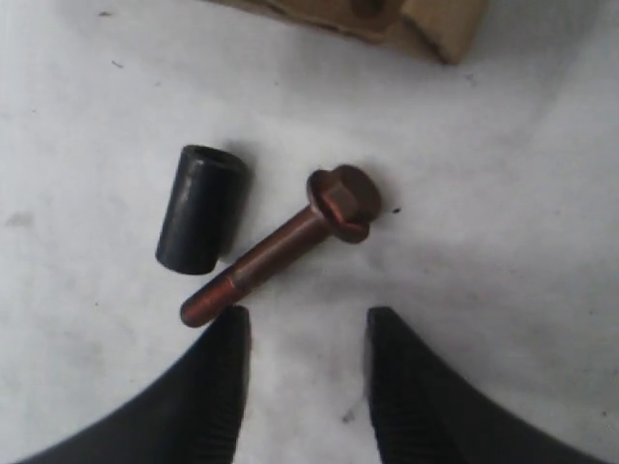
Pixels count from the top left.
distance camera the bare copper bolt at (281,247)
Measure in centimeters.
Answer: 12.5
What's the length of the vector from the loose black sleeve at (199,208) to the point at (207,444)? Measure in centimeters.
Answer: 6.8
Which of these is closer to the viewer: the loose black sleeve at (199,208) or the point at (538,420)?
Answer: point at (538,420)
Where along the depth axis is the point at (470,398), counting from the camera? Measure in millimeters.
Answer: 78
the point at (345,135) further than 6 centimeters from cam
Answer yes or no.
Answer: Yes.
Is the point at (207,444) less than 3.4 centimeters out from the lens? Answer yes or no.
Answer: No.
